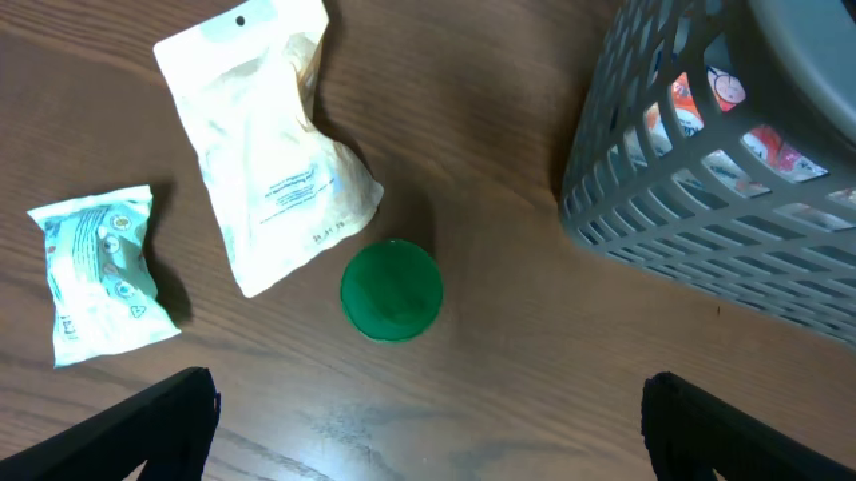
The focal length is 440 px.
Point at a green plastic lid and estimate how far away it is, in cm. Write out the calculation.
Pixel: (391, 279)
Opposite edges: (391, 239), (391, 341)
Size in pixels = 341 − 239 = 102 px
Actual size ≈ 6.3 cm
Depth = focal length × actual size ÷ size in pixels = 440 × 6.3 ÷ 102 = 27.2 cm
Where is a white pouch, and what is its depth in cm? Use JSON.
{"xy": [111, 318], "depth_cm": 29.4}
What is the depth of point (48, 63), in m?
0.364
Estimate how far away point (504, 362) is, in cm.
35.2
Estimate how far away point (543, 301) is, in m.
0.366
